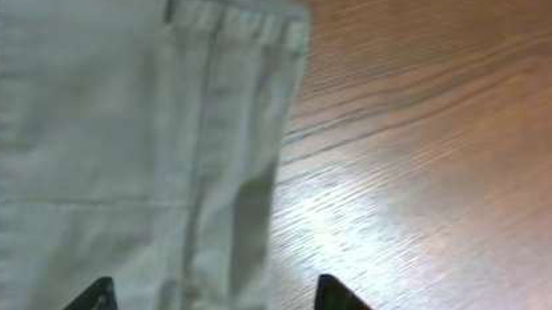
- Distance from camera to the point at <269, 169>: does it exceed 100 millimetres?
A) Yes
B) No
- A)
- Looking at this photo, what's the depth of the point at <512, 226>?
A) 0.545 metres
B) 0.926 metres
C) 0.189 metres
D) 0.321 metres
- D)
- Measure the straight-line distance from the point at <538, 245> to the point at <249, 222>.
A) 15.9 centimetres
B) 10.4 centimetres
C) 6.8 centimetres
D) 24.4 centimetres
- D)
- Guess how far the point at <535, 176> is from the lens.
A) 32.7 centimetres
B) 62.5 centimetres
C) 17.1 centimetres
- A)
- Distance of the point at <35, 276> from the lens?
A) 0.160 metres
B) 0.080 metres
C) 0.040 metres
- A)
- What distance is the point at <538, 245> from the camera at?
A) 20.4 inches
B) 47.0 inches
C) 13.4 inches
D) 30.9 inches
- C)
